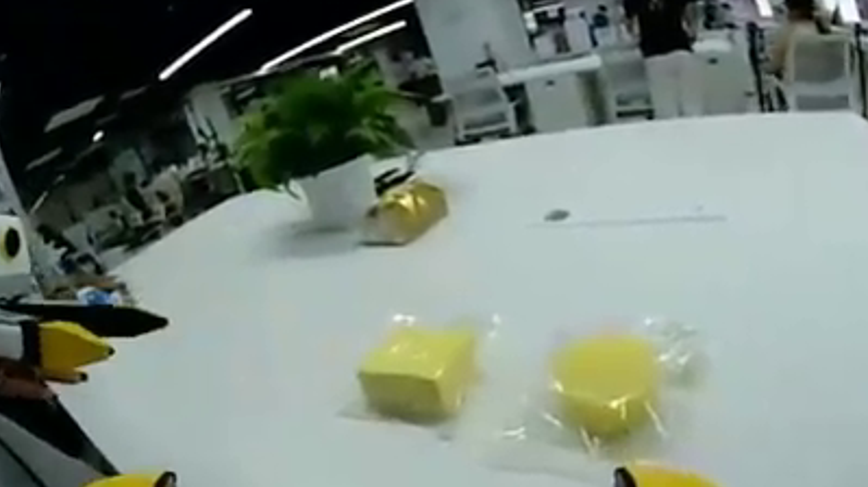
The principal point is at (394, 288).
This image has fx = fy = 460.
Question: From the gripper camera's point of view, where exactly is the potted plant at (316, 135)? Please answer with x, y, z in cm using the axes x right, y up, z backward.
Answer: [-13.8, 24.6, -77.5]

